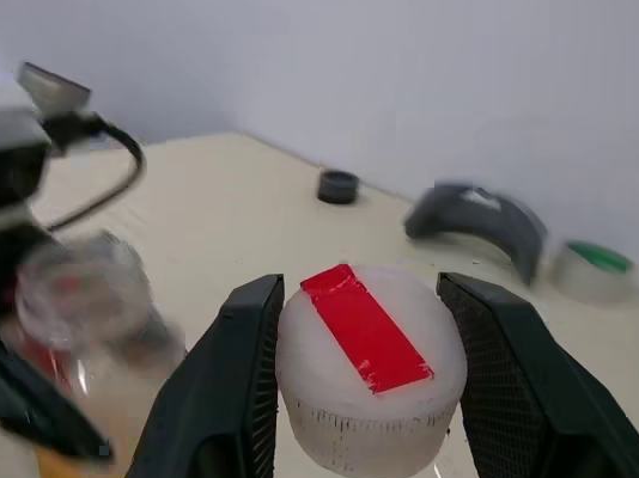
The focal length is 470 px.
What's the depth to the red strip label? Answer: 3.0 inches
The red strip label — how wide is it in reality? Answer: 0.4 inches
